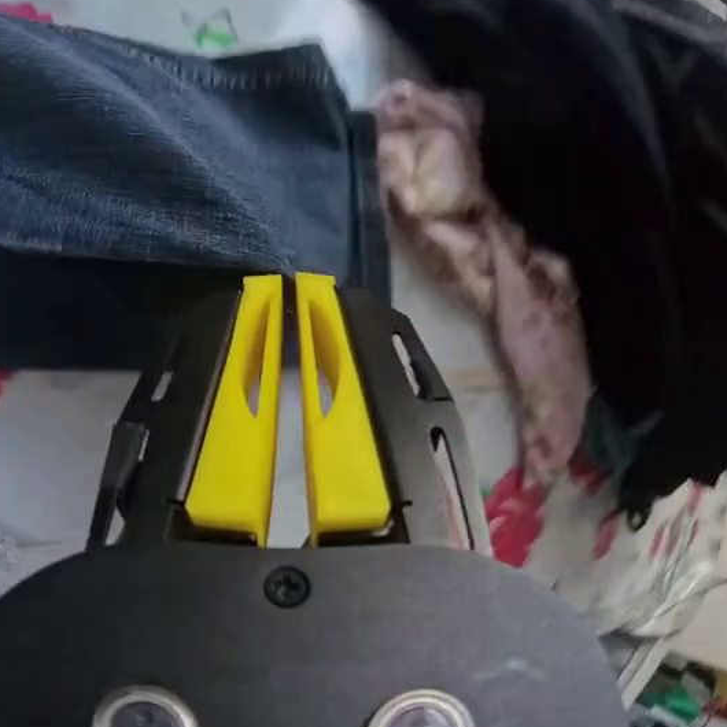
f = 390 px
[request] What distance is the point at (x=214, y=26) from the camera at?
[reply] Looks like 219 mm.
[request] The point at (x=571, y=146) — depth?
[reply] About 258 mm from the camera.
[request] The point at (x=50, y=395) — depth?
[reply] It's roughly 179 mm from the lens.
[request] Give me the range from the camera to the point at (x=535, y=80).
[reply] About 247 mm from the camera.
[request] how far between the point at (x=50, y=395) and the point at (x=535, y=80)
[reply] Estimated: 416 mm.
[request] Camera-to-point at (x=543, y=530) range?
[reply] About 413 mm from the camera.
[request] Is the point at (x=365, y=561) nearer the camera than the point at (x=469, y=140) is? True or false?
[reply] True.
